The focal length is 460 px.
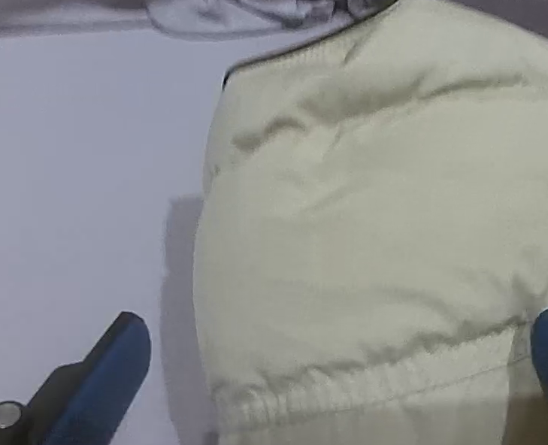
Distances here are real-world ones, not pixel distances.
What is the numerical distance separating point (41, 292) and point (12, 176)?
63mm

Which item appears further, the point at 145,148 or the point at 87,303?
the point at 145,148

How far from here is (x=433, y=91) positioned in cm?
13.5

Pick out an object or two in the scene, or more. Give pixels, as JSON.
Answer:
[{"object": "puffer jacket", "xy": [421, 240]}]

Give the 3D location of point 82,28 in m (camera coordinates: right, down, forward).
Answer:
(-0.134, -0.126, 0.273)

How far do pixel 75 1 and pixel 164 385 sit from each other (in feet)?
0.838

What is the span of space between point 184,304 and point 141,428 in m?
0.052

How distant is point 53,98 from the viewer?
22.1 cm

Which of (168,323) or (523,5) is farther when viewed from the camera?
(523,5)

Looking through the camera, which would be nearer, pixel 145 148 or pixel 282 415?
pixel 282 415

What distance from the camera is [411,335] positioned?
100 mm

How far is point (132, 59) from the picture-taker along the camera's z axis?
0.838 feet

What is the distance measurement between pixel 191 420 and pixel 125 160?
12.2 centimetres

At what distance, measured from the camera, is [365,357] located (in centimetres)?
10.1

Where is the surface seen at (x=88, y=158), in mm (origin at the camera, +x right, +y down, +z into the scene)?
(-90, -29, 206)

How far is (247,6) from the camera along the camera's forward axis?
30.3 centimetres

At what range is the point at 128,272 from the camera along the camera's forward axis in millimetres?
181

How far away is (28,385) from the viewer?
0.151m
